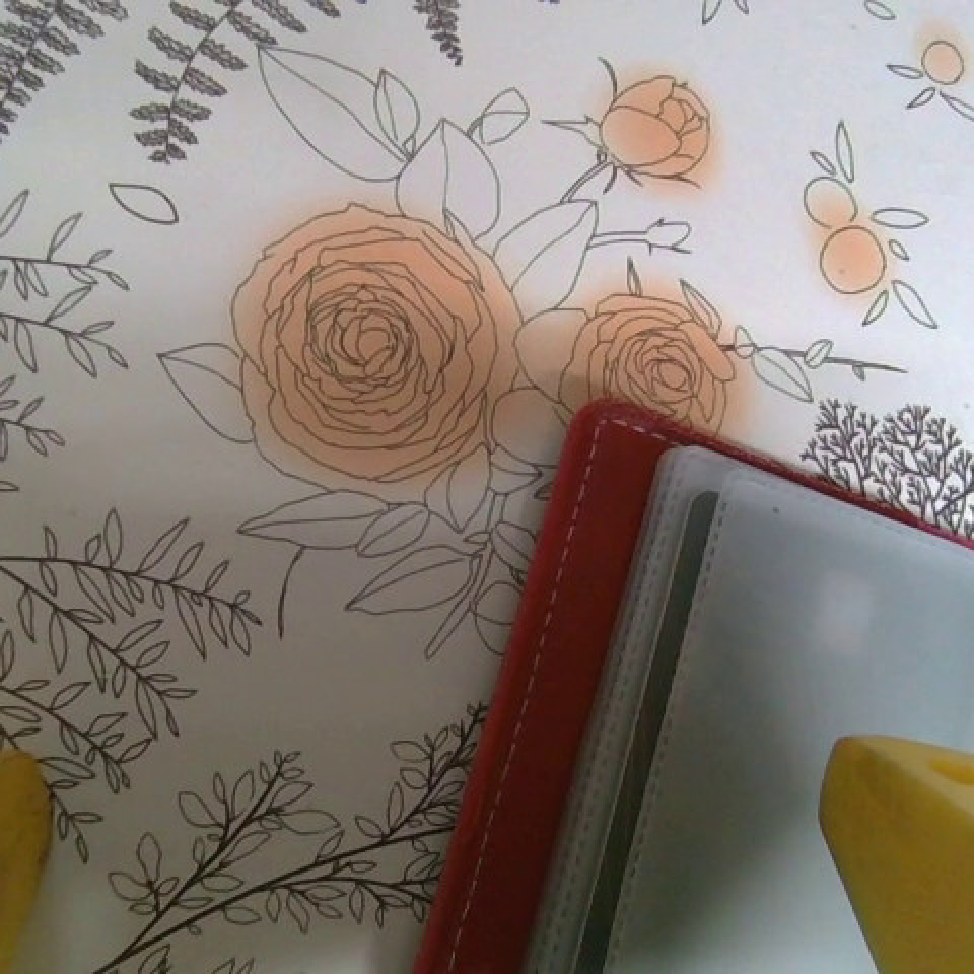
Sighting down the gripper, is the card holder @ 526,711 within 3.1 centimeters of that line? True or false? True.
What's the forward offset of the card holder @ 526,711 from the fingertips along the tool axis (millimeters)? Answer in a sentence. In the gripper's forward direction, the gap from the tips to the card holder @ 526,711 measures 14 millimeters.
